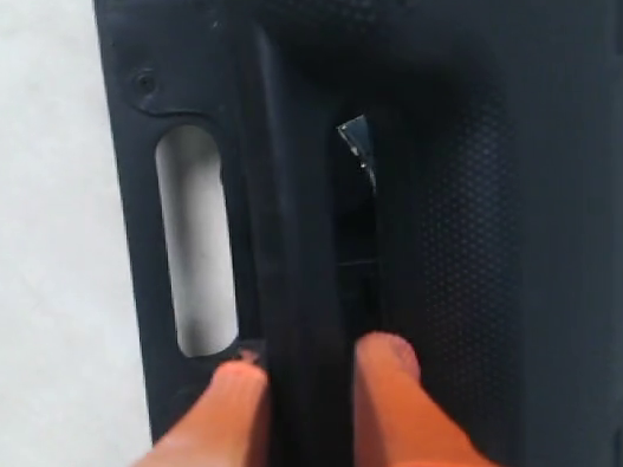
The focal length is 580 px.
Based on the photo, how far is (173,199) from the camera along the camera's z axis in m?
0.237

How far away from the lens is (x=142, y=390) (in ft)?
0.834

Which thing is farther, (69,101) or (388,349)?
(69,101)

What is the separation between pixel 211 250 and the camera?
0.803 feet

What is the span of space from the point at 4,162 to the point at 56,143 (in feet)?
0.067

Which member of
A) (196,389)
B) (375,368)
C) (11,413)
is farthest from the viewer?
(11,413)

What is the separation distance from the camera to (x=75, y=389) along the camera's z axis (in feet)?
0.816

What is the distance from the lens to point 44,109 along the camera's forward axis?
229 mm

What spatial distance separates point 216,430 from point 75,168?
18.0 centimetres

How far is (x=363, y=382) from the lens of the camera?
0.102m

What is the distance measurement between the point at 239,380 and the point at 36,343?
17.8 cm

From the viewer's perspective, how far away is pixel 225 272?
9.76 inches

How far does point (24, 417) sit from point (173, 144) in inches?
5.11

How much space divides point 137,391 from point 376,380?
182 mm

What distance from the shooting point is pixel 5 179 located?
0.230 meters

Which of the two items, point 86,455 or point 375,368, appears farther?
point 86,455

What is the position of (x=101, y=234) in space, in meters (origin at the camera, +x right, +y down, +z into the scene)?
(-0.086, 0.000, 0.240)

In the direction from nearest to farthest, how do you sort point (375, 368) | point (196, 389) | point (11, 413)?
1. point (375, 368)
2. point (196, 389)
3. point (11, 413)

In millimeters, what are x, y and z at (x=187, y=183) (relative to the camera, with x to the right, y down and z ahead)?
(-50, -20, 237)

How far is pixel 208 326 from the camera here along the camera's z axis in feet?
0.823

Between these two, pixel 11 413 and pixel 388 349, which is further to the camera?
pixel 11 413

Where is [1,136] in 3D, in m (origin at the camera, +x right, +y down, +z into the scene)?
(-0.119, -0.037, 0.228)
